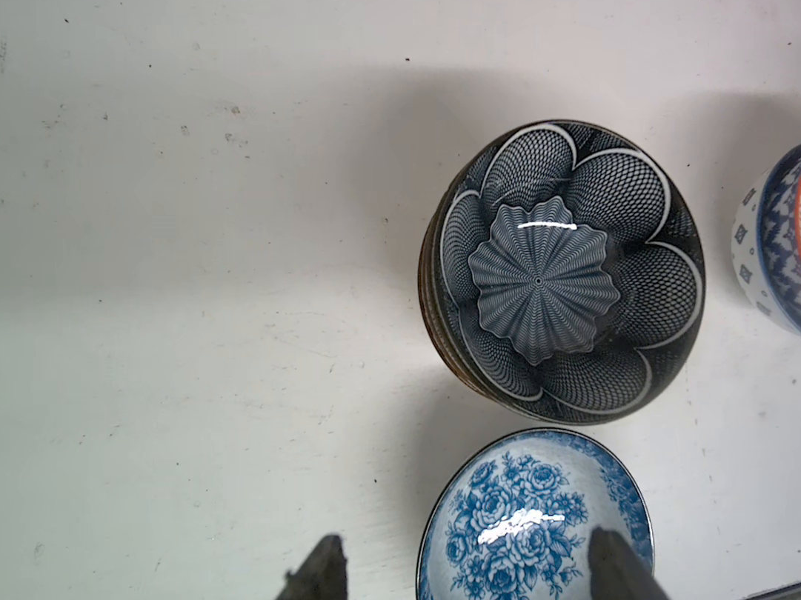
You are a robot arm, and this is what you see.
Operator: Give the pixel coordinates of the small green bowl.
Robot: There isn't a small green bowl in this view.
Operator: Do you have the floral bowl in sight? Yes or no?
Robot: Yes
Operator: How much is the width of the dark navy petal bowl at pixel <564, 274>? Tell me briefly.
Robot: roughly 114 mm
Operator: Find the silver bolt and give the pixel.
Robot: This image doesn't seem to have a silver bolt in it.
